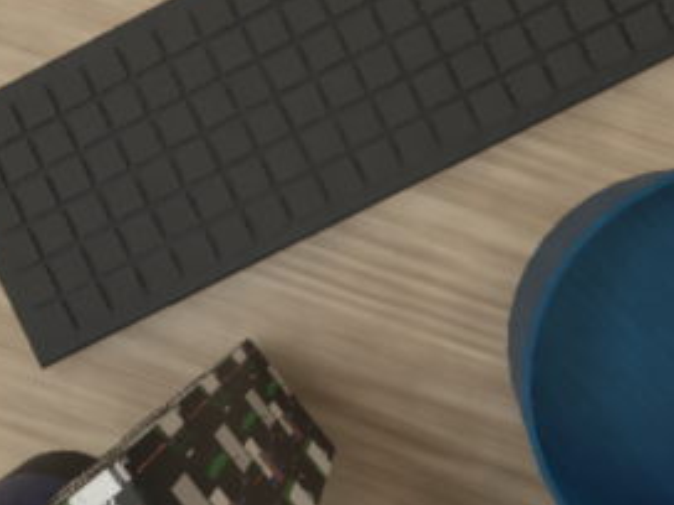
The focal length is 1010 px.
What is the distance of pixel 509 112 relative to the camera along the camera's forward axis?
1.490 feet

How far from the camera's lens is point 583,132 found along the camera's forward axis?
469 mm

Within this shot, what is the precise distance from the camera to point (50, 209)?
478mm

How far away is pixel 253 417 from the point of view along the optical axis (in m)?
0.410

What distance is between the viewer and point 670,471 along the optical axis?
0.473 meters

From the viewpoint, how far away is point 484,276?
47.8 centimetres

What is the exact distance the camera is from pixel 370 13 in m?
0.456

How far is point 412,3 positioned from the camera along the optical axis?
0.454 metres

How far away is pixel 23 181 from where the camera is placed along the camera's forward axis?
0.478 meters
